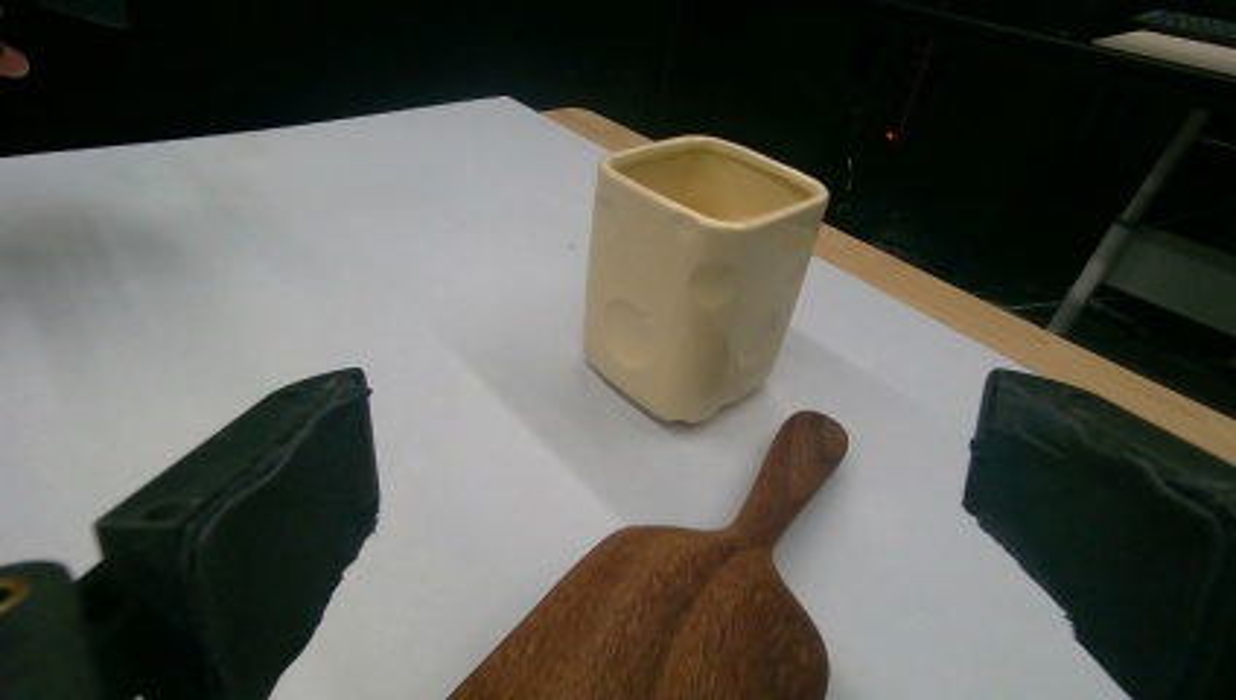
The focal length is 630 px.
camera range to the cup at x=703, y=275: 24.6 cm.
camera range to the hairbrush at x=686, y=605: 18.5 cm.
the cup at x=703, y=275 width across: 9.8 cm.
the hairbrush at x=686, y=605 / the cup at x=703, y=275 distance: 12.1 cm.
